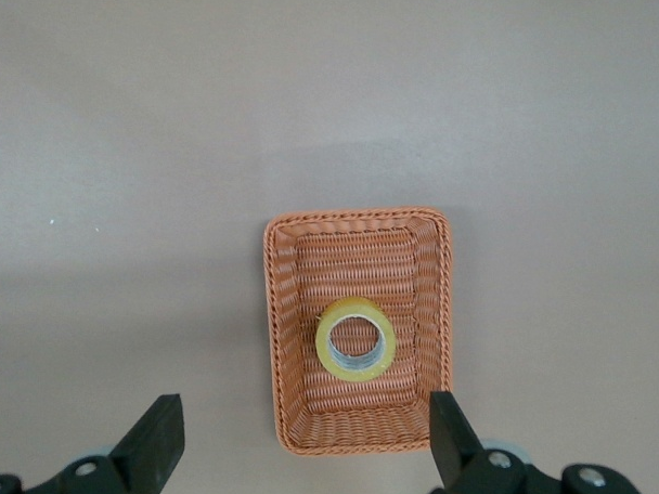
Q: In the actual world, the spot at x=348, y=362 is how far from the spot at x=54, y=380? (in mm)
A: about 432 mm
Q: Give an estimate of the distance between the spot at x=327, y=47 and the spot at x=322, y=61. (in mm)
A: about 20 mm
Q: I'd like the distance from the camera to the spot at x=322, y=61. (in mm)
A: about 560 mm
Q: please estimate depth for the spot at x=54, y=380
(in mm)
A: about 614 mm
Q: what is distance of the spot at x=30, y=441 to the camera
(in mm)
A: about 626 mm
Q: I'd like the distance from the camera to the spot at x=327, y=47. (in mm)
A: about 557 mm
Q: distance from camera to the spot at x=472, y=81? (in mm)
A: about 562 mm
